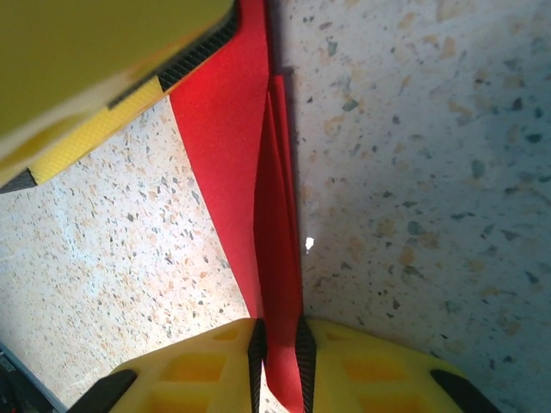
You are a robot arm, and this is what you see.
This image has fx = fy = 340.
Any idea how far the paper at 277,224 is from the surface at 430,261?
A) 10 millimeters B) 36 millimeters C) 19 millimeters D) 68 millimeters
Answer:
B
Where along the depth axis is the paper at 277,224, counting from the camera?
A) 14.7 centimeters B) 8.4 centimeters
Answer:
B
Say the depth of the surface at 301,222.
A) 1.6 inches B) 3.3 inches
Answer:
B
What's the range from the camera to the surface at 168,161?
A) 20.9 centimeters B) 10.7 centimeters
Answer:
B
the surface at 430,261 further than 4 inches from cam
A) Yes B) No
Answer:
B
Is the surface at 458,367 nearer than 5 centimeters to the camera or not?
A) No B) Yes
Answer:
A
